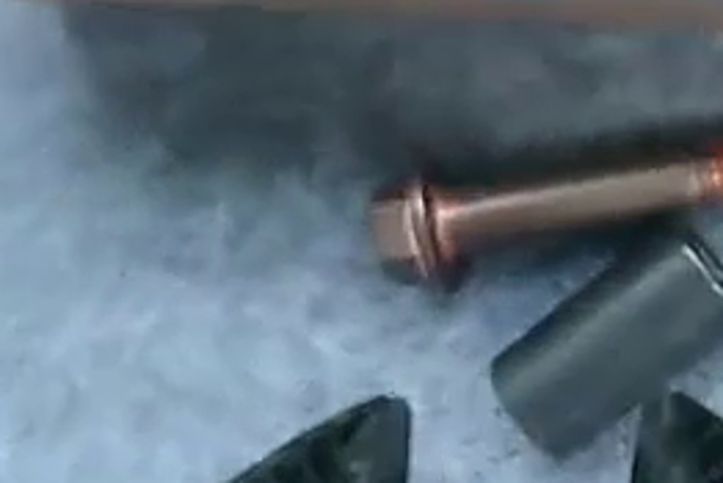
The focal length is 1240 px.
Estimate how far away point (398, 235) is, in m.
0.17
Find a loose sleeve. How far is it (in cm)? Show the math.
Pixel: (616, 340)
Opposite edges: (519, 428), (715, 258)
Span in pixels = sqrt((715 - 519)^2 + (428 - 258)^2) = 259 px
Actual span ≈ 3.5 cm
Distance = focal length * actual span / span in pixels = 1240 * 3.5 / 259 = 16.8 cm
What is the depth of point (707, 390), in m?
0.18
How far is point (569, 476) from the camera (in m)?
0.18
